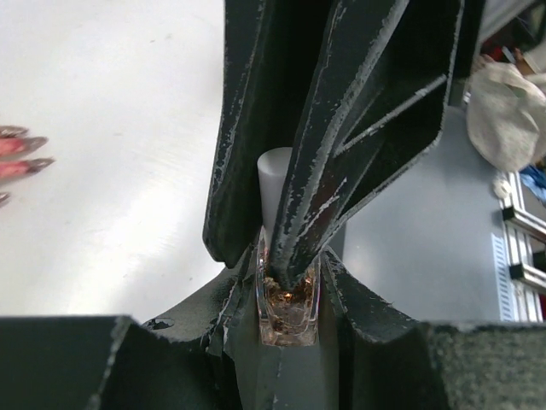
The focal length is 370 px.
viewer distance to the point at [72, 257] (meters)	0.364
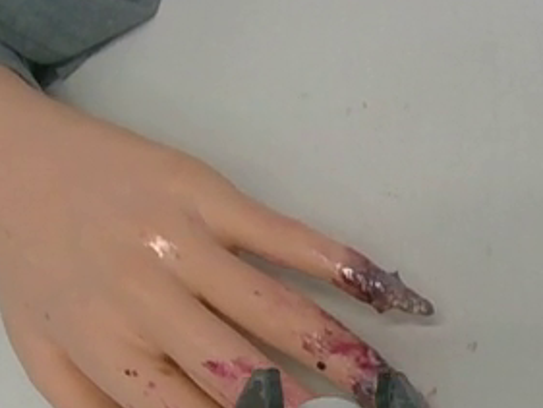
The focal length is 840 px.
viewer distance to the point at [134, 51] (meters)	0.342
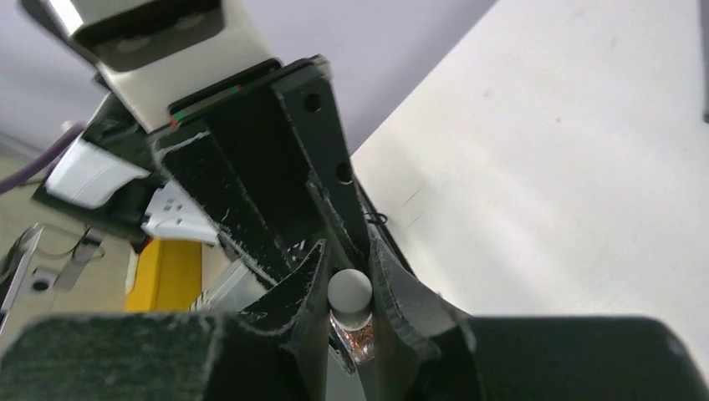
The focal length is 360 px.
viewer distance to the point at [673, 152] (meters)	0.353
